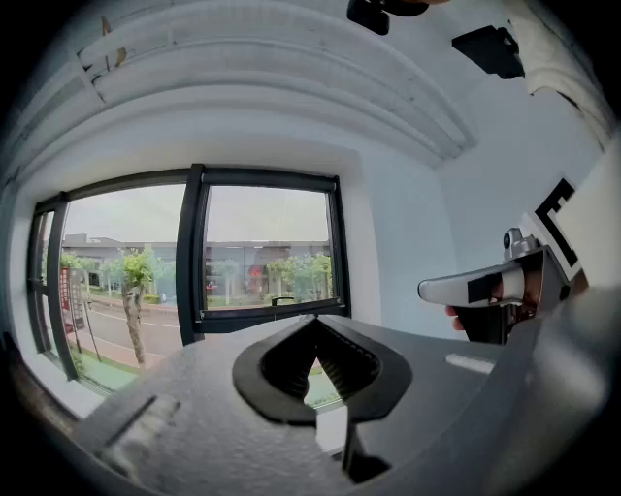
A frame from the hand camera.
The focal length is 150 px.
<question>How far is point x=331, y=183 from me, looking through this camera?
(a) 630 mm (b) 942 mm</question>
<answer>b</answer>
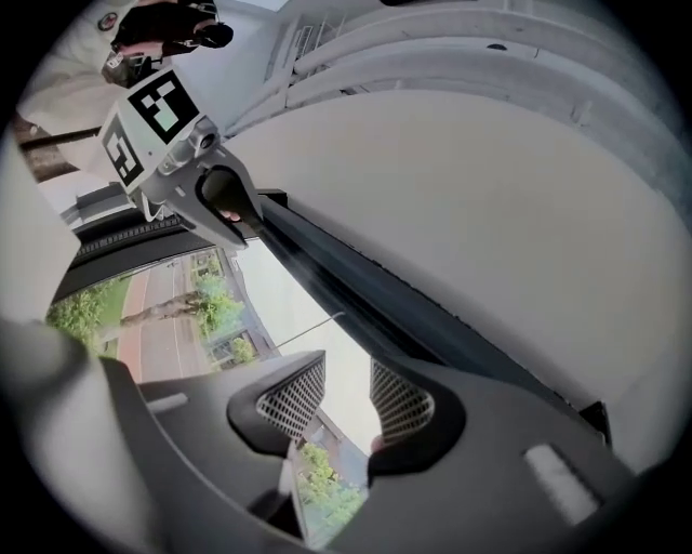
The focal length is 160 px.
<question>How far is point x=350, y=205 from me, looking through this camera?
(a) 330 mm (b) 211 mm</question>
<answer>a</answer>
